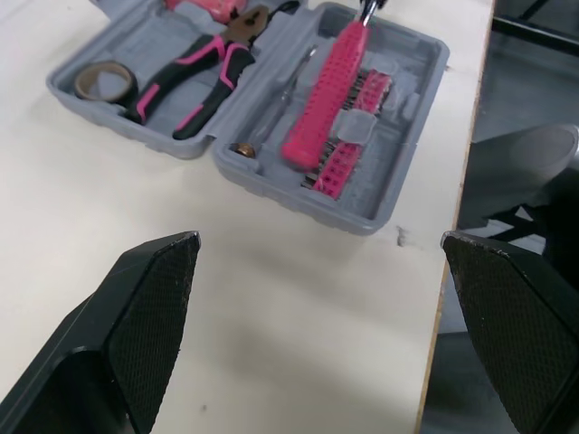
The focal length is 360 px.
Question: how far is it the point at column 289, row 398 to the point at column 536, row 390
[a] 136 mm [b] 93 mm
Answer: a

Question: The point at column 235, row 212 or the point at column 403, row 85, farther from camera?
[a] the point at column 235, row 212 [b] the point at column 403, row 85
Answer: b

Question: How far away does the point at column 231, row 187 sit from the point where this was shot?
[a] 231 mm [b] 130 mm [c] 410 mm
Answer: a

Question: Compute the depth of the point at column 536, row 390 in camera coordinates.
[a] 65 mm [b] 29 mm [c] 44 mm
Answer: a

